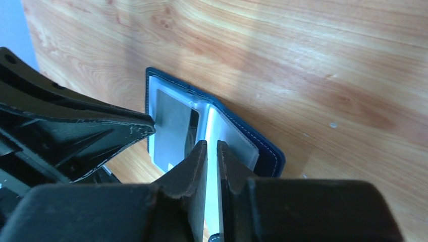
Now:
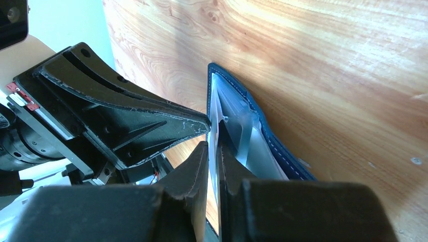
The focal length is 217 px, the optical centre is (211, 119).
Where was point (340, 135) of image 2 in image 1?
[282, 115]
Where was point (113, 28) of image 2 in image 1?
[39, 38]
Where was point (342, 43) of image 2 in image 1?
[277, 43]
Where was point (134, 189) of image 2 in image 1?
on the gripper
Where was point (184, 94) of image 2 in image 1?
[135, 100]
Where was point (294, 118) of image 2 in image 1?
[245, 108]
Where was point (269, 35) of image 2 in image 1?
[219, 38]
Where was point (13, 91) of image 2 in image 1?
out of view
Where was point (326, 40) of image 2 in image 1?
[265, 41]
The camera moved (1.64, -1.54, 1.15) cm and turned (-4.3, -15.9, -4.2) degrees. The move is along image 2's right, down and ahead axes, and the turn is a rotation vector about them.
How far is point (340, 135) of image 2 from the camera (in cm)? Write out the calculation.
In image 1: (282, 115)
Lens distortion: small
Without the rotation = (282, 115) rotated by (4.3, 15.9, 4.2) degrees = (359, 105)
Parallax in y = 105 − 135 = -30 px
Pixels from centre = 105 − 119 = -14 px
Depth = (focal length × move down − pixels from centre × move ahead) / parallax = (217 × (-1.54) − (-14) × 1.15) / (-30) = (-334.18 − (-16.1)) / (-30) = -318.08 / (-30) = 10.6 cm
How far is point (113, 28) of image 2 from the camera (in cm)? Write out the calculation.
In image 1: (39, 38)
Lens distortion: small
Without the rotation = (39, 38) rotated by (4.3, 15.9, 4.2) degrees = (123, 24)
Parallax in x = 123 − 113 = 10 px
Pixels from centre = 123 − 211 = -88 px
Depth = (focal length × move right − pixels from centre × move ahead) / parallax = (217 × 1.64 − (-88) × 1.15) / 10 = (355.88 − (-101.2)) / 10 = 457.08 / 10 = 45.7 cm
